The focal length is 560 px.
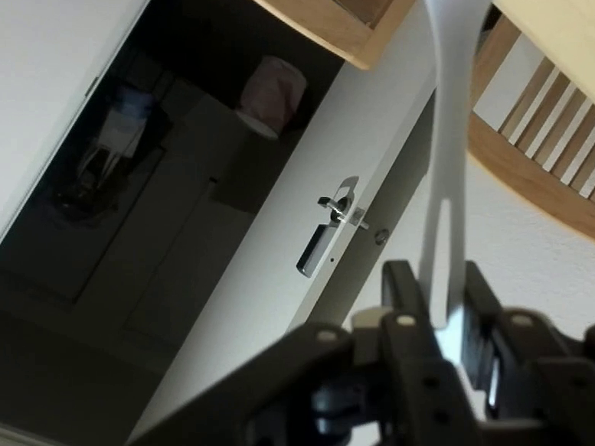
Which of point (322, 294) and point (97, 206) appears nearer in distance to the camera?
point (322, 294)

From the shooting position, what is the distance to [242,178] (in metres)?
4.872

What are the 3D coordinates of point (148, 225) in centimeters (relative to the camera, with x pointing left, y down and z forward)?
(124.6, 2.3, 481.5)

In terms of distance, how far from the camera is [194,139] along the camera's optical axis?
15.700 ft

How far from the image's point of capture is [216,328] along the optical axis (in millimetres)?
2281

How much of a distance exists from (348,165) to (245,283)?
661mm

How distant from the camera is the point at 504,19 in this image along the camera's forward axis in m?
0.882

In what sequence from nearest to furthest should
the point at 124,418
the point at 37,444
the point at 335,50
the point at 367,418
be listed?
the point at 367,418, the point at 335,50, the point at 37,444, the point at 124,418

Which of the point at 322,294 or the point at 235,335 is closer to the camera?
the point at 322,294

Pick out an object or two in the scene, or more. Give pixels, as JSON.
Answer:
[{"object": "pale spoon", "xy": [450, 120]}]

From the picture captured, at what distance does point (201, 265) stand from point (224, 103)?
141.1cm

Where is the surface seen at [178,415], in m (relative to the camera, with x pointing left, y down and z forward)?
(0.020, 0.033, 0.096)

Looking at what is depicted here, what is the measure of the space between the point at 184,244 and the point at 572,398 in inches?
193.67

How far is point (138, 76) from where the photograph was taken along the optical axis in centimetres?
459.5

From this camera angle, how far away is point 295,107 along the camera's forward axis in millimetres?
3763

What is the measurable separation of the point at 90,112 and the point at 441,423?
3788mm

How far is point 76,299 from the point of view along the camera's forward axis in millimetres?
4752

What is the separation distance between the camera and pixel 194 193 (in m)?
4.857
